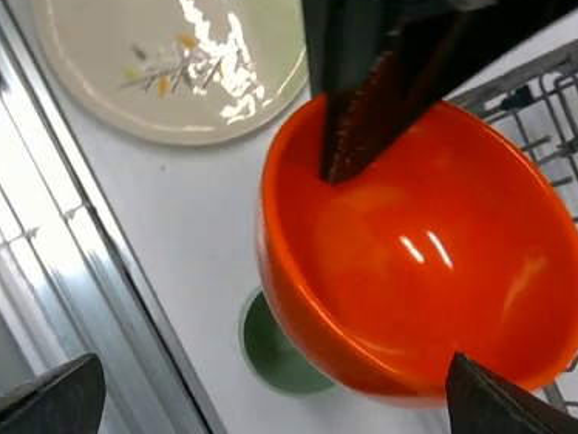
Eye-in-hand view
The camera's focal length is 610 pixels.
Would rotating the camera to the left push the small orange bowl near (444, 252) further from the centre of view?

Yes

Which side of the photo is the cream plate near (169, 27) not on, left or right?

Right

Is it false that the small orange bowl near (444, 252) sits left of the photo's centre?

Yes

